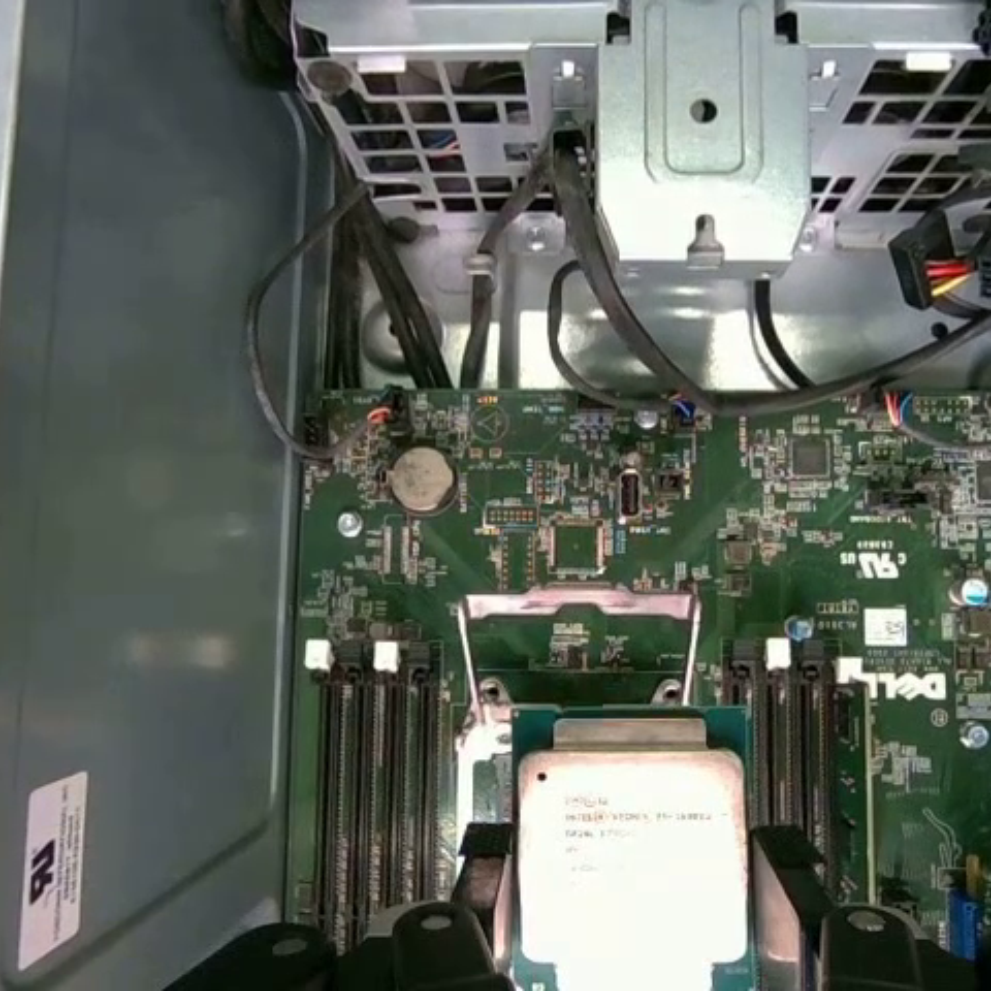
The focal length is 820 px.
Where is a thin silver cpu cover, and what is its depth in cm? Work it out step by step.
Location: (632, 810)
Endpoints: (519, 854), (744, 854)
Apparent size = 744 - 519 = 225 px
Physical size: about 3.8 cm
Depth = focal length * physical size / apparent size = 820 * 3.8 / 225 = 13.8 cm
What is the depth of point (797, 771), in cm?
24.6
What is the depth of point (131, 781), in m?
0.171
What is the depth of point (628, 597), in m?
0.255
